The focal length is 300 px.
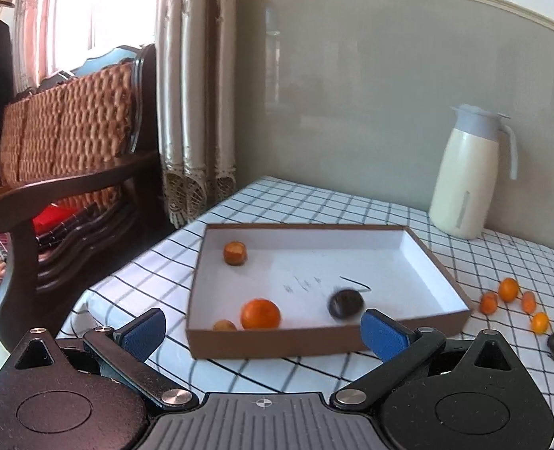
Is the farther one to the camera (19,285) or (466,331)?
(19,285)

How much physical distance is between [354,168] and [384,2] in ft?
1.382

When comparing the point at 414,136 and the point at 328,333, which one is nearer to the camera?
the point at 328,333

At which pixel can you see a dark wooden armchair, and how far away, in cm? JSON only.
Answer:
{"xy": [54, 187], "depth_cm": 48.6}

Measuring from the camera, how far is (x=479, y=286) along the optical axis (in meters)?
0.394

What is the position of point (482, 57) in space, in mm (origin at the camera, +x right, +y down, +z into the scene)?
(456, -376, 461)

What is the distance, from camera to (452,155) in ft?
1.641

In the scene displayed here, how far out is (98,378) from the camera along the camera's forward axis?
5.7cm

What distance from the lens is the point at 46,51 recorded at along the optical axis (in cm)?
115.2

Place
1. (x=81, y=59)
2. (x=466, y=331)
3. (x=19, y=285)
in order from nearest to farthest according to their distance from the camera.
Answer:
(x=466, y=331)
(x=19, y=285)
(x=81, y=59)

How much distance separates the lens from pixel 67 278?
57.5cm

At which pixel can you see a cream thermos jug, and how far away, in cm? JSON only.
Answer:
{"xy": [467, 176], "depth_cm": 48.0}

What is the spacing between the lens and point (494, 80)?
46.8cm

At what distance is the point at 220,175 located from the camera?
75.5 cm

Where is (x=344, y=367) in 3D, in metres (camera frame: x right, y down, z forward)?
(0.069, 0.143, 0.272)

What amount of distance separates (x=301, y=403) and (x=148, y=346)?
7.9cm

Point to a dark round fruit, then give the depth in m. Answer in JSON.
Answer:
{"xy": [345, 302], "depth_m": 0.321}

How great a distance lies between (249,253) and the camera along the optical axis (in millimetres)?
440

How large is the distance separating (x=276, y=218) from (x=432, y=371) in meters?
0.489

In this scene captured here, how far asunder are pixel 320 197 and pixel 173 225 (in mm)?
456
